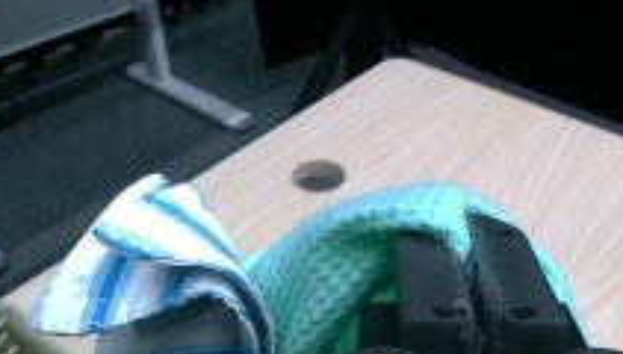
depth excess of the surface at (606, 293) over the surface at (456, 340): 16 inches.
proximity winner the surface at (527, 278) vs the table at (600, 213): The surface at (527, 278).
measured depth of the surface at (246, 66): 85 inches.
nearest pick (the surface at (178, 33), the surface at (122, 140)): The surface at (122, 140).
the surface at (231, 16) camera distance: 97 inches.
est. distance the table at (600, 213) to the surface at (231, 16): 82 inches.
